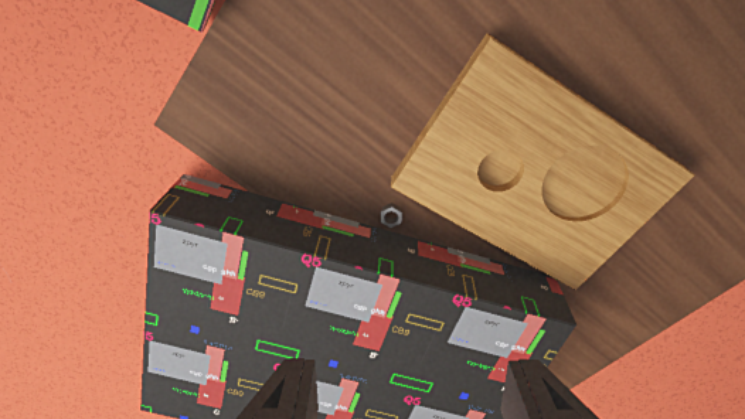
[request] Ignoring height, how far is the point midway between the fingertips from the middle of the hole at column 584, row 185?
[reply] 77 mm
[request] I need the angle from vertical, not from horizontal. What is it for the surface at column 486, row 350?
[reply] 90 degrees
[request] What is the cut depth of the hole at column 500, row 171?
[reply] 7 mm
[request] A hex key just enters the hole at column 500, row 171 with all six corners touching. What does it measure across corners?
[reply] 20 mm
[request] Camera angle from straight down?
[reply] 28 degrees
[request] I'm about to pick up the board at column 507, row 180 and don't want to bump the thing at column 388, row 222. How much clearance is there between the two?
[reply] 11 mm
